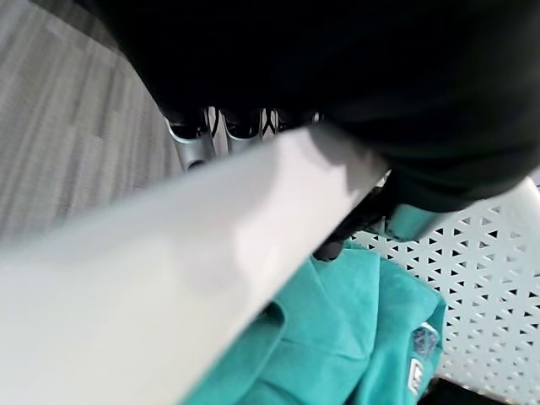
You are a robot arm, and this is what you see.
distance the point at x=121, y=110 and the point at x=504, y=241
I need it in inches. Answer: ~37.1 in
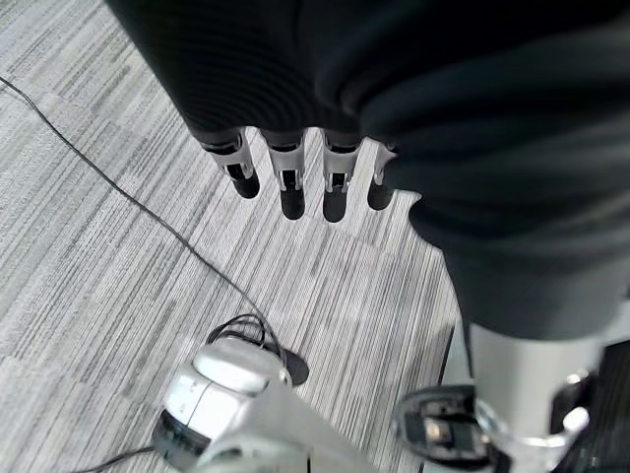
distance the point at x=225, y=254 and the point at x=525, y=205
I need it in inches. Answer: ~22.4 in
